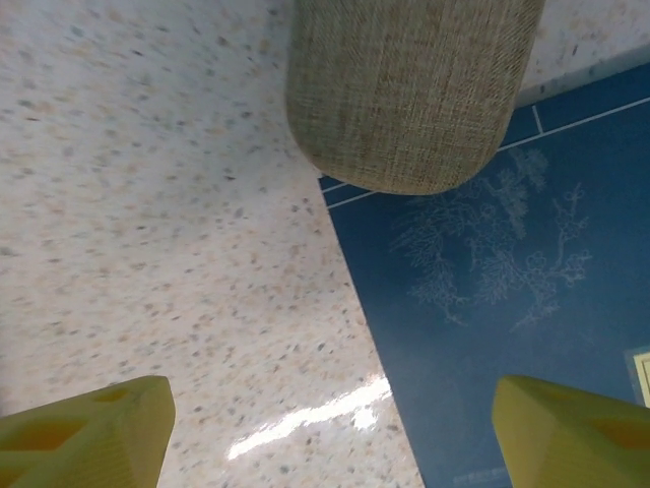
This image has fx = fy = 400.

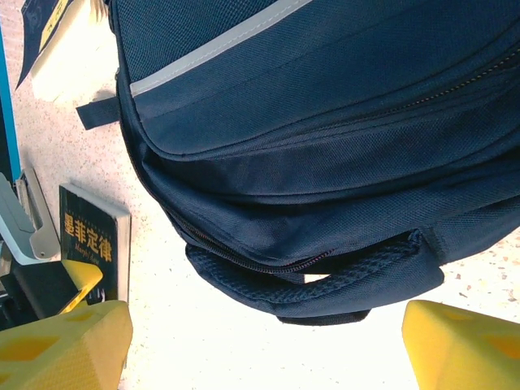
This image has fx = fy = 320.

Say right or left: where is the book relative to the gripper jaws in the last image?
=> Left.
